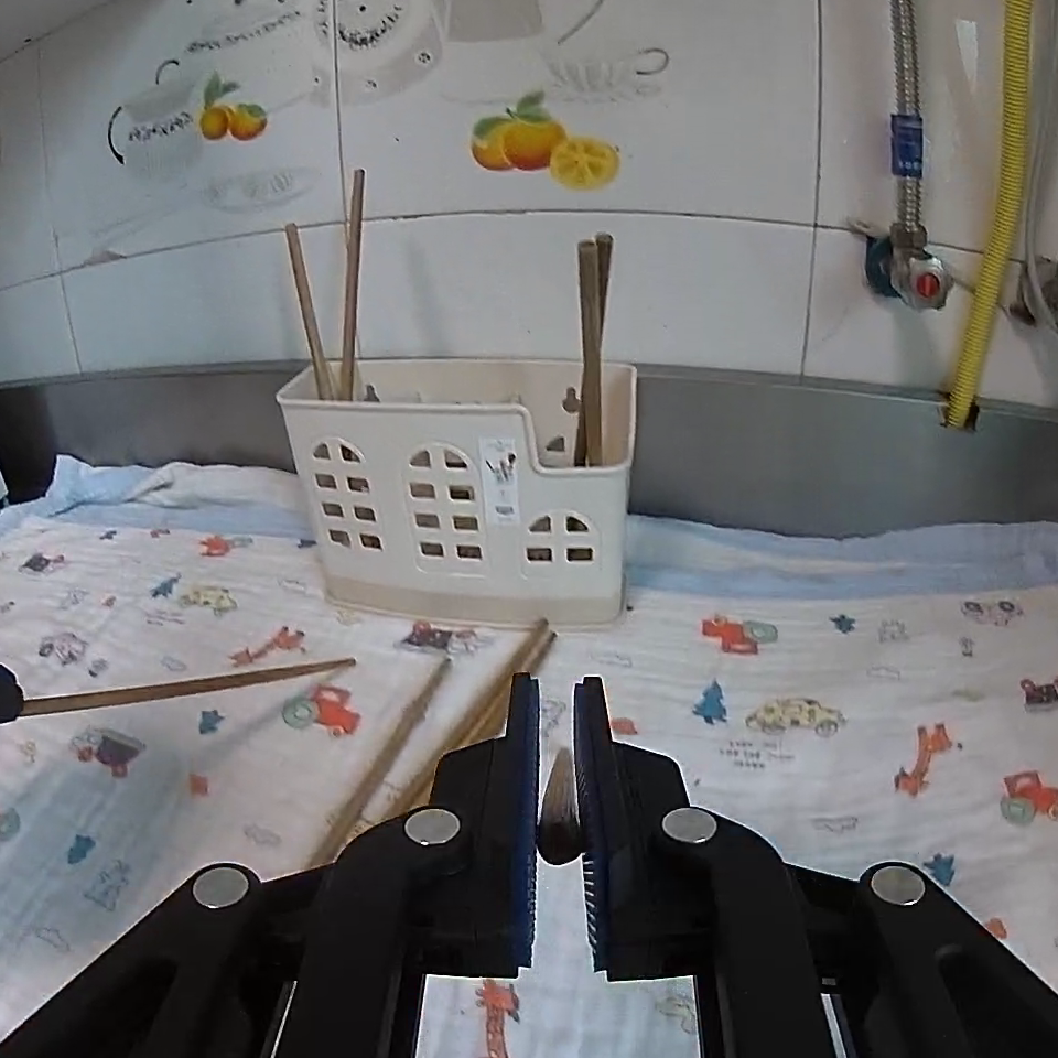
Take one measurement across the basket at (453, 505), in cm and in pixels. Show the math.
Real span ≈ 15.5 cm
Edges: (453, 621), (457, 360)
Apparent span = √((457 - 453)² + (621 - 360)²) = 261 px
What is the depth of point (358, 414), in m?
0.342
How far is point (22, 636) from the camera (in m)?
0.384
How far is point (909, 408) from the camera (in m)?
0.421
